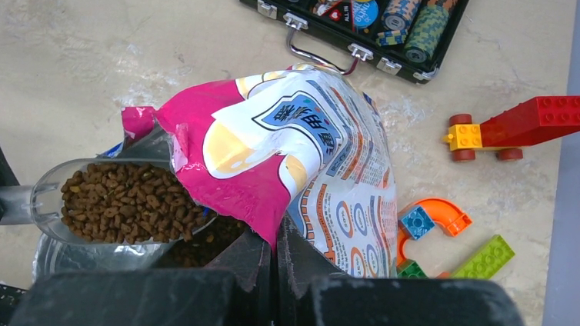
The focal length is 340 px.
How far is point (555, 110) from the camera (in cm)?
33.6
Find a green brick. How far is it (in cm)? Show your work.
Pixel: (495, 254)
Edge pixels: (474, 254), (493, 275)
Span in pixels = sqrt((493 - 474)**2 + (275 - 254)**2) = 28 px
Real span ~ 3.4 cm
Distance = focal length * real span / span in pixels = 340 * 3.4 / 28 = 41.3 cm
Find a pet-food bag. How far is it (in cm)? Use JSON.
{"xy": [281, 150], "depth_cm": 12.9}
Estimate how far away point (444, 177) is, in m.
0.451
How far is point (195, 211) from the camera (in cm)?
21.8
